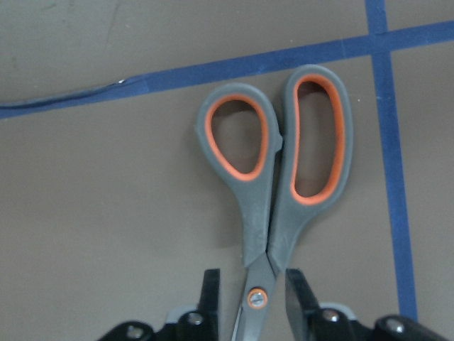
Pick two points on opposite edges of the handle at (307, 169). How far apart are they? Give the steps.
Physical size ≈ 3.5 cm
Opposite edges: (282, 167), (347, 174)
Size in pixels = √((347 − 282)² + (174 − 167)²) = 65 px
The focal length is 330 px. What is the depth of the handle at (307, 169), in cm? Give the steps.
Depth = focal length × physical size / size in pixels = 330 × 3.5 / 65 = 17.8 cm
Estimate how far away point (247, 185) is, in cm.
16.9
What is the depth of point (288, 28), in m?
0.167
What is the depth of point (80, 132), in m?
0.171
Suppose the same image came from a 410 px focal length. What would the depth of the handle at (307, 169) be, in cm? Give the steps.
Depth = focal length × physical size / size in pixels = 410 × 3.5 / 65 = 22.1 cm
